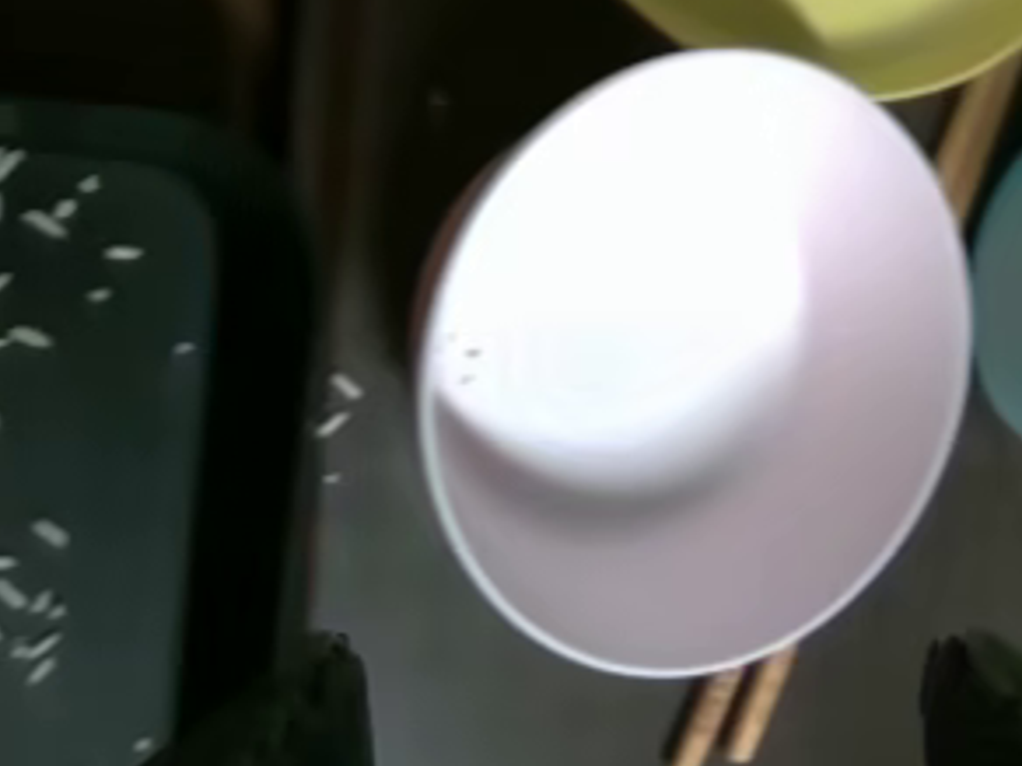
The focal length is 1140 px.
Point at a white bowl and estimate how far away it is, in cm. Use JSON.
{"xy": [694, 337], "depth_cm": 25.9}
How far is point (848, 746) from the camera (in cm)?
30.6
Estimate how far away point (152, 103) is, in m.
0.203
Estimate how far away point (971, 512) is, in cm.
31.5
